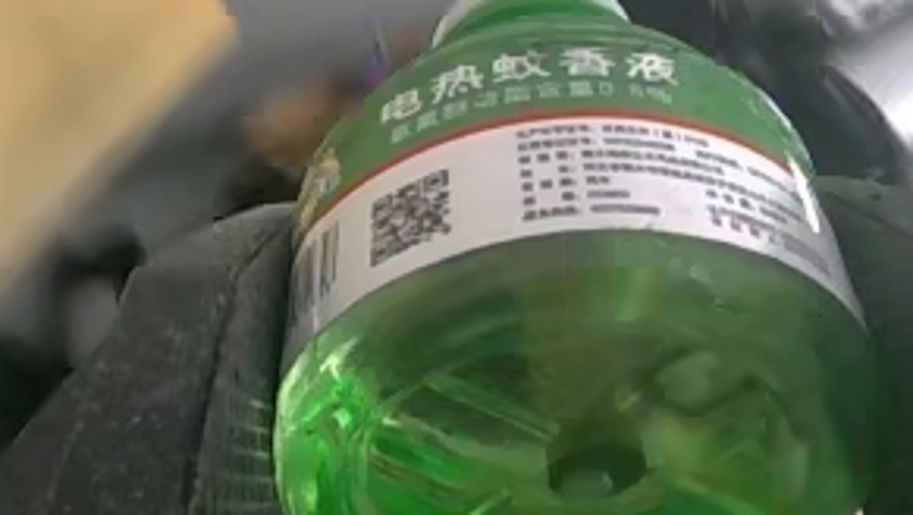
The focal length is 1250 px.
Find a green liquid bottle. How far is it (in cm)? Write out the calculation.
Pixel: (566, 359)
Opposite edges: (291, 277), (863, 332)
Span in the image = √((863 - 291)² + (332 - 277)²) = 575 px
Physical span ≈ 3.8 cm
Distance from the camera = focal length · physical span / span in the image = 1250 · 3.8 / 575 = 8.3 cm
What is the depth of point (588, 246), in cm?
7.6
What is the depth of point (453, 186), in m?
0.081
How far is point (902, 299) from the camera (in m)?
0.082
